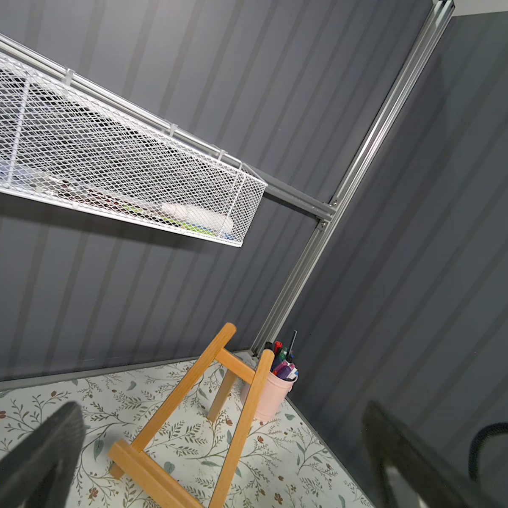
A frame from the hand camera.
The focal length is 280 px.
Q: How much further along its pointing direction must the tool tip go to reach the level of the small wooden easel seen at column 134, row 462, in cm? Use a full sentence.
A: The axial distance from the jaws to the small wooden easel seen at column 134, row 462 is 16.9 cm.
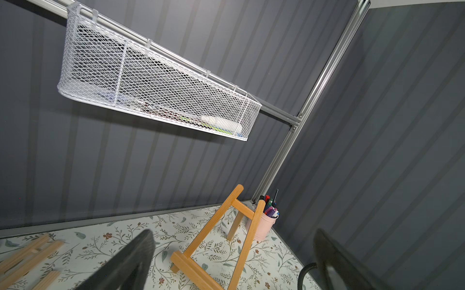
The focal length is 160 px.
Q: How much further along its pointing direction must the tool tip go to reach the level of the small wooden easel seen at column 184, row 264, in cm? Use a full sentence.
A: The axial distance from the jaws to the small wooden easel seen at column 184, row 264 is 16.9 cm.
